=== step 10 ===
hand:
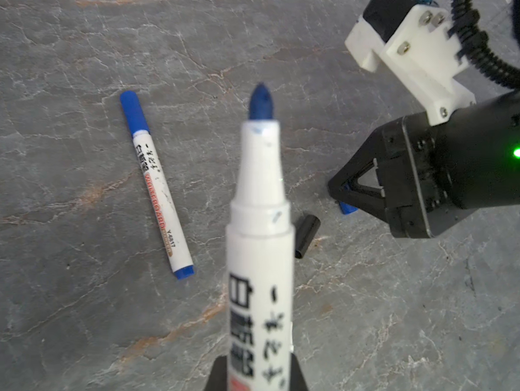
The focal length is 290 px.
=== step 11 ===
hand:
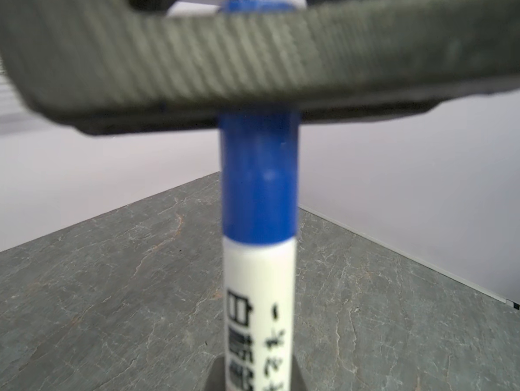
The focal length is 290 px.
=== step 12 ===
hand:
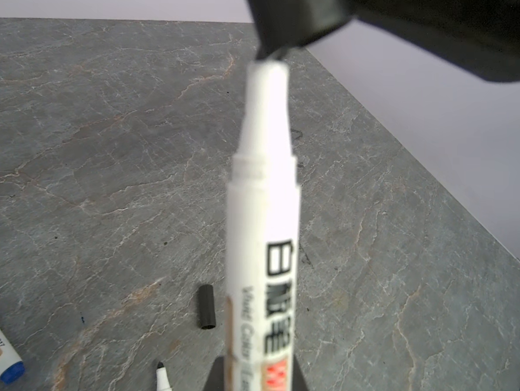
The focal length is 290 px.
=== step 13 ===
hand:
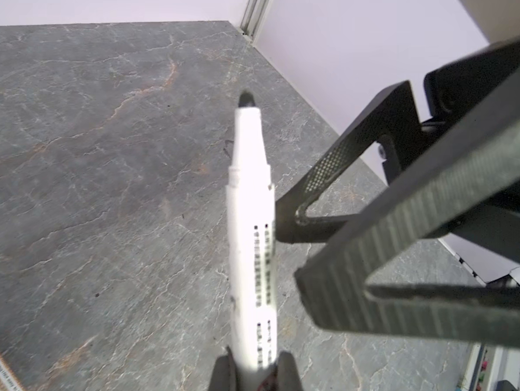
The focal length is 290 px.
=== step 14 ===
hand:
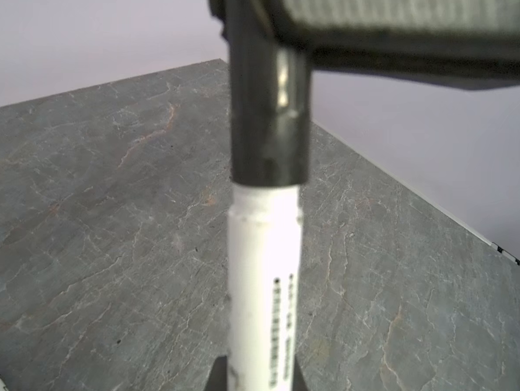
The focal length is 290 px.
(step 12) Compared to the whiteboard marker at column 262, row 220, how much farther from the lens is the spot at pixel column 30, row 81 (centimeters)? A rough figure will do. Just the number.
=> 29
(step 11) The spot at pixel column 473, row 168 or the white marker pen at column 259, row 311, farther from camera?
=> spot at pixel column 473, row 168
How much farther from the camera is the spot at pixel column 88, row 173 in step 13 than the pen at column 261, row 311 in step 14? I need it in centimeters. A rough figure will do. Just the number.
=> 27
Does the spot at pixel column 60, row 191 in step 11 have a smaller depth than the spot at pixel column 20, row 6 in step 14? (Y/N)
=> N
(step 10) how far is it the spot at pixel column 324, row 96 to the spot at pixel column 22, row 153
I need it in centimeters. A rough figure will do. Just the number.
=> 27
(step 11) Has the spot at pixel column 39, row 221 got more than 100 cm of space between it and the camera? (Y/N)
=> N
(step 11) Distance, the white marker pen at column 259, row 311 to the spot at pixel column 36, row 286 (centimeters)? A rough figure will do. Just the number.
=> 48
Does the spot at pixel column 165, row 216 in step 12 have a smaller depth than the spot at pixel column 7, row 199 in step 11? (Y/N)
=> Y
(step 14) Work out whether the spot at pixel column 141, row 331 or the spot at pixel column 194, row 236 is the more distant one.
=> spot at pixel column 194, row 236
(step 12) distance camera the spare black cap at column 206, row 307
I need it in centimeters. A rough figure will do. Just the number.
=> 26
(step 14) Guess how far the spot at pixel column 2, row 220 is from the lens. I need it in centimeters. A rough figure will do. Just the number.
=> 30
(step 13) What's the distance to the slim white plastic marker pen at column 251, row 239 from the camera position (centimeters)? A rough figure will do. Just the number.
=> 8
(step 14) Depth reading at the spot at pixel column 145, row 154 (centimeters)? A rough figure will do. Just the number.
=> 42
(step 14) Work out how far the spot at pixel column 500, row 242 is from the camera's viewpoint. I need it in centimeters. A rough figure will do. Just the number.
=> 54
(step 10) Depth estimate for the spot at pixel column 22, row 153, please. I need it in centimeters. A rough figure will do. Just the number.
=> 19
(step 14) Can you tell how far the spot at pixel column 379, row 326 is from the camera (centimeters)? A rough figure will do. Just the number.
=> 33
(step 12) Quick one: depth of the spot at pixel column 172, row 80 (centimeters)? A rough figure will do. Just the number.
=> 44
